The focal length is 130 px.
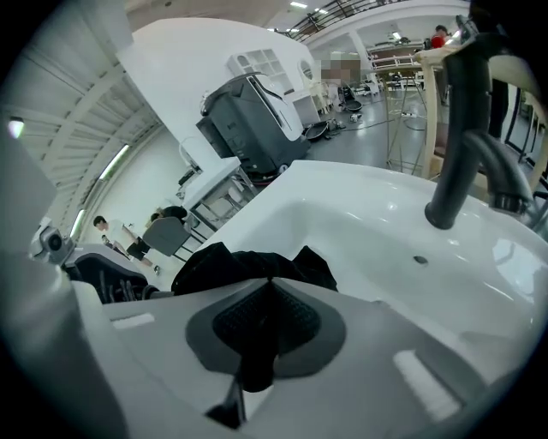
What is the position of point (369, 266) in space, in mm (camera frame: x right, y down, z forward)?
(185, 95, 199)

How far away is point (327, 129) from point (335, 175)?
6.232ft

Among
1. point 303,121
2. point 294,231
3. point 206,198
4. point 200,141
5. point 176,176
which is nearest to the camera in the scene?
point 294,231

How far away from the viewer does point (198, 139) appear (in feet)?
4.03

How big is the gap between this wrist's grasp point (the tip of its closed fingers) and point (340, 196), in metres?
0.19

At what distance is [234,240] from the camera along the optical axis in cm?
28.5

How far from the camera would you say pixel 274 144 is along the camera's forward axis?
1.17m

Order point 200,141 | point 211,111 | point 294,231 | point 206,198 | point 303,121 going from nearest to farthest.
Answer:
point 294,231, point 206,198, point 211,111, point 200,141, point 303,121

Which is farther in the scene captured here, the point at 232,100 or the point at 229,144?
the point at 229,144

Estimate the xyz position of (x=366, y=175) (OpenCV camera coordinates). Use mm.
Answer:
(179, -76, 206)

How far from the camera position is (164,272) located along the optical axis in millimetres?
2022

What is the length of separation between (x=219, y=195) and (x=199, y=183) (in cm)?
18.4

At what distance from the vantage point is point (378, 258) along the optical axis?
0.17 meters

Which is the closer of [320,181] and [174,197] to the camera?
[320,181]

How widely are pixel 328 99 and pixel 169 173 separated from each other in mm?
5188

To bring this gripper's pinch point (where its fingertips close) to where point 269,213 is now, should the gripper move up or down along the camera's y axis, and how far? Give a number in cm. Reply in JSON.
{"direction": "up", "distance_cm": 5.9}

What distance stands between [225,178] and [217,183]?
0.06 m

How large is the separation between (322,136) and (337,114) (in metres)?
1.25

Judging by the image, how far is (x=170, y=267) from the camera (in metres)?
2.01

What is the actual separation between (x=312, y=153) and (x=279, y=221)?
145.4 centimetres

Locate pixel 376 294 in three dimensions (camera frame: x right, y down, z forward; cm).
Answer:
(19.6, 14.6, 17.9)

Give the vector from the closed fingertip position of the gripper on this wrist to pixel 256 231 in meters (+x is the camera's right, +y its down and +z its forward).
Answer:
(-0.024, -0.019, 0.177)

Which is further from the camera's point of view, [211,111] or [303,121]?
[303,121]

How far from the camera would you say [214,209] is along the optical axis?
1.64 metres

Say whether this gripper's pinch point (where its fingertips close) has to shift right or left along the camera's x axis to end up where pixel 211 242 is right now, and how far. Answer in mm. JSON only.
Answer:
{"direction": "left", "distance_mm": 146}

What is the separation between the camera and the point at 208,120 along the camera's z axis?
1249 mm

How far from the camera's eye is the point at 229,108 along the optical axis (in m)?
0.91
